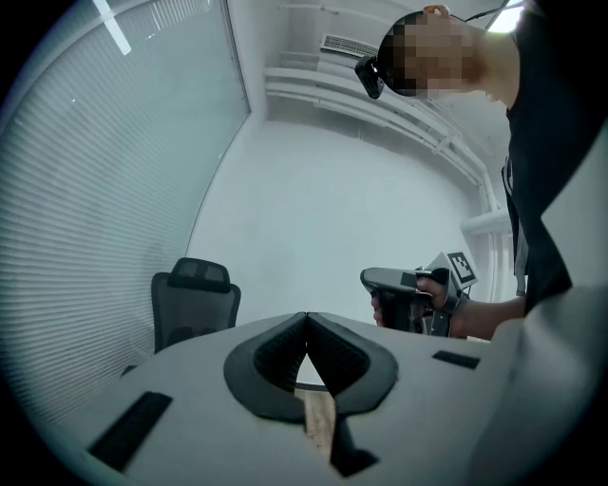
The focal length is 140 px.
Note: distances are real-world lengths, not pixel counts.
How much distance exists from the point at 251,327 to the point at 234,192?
4.633 ft

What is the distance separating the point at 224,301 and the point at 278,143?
160.5cm

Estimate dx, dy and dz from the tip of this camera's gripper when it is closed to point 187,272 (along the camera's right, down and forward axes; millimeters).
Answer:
(-677, 126, 572)

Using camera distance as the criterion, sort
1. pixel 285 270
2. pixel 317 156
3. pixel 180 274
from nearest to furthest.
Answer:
pixel 180 274 → pixel 285 270 → pixel 317 156

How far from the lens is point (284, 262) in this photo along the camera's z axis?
114.4cm

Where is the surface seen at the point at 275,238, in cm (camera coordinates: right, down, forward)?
(-23.3, -2.6, 117.8)

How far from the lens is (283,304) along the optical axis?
1076mm

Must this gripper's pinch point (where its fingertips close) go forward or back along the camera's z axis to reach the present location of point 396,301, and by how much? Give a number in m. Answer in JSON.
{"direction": "forward", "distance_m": 0.077}

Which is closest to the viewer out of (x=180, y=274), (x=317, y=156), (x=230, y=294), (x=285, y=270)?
(x=180, y=274)

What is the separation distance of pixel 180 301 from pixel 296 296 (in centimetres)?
80.1

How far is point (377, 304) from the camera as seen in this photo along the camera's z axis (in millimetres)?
204

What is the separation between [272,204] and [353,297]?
1.077m

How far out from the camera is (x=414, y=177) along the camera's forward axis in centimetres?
149.4

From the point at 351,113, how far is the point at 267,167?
47.12 inches

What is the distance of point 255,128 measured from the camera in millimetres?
1330

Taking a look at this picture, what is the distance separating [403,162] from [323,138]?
3.594 feet

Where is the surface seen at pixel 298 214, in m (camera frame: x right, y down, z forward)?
(-0.046, -0.244, 1.239)

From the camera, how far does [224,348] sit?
0.056m

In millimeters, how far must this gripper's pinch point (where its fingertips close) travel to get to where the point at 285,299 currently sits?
1067

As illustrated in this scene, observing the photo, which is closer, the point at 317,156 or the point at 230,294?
the point at 230,294

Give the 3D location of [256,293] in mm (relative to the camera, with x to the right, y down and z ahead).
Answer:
(-375, 416, 1075)

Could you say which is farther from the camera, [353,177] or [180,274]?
[353,177]

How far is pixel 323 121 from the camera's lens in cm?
154.3

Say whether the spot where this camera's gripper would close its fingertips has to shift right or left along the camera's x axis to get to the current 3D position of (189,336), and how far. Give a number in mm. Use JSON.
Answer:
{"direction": "left", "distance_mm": 616}

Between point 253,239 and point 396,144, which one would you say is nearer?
point 253,239

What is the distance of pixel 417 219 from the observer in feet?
4.464

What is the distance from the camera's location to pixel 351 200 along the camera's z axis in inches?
51.71
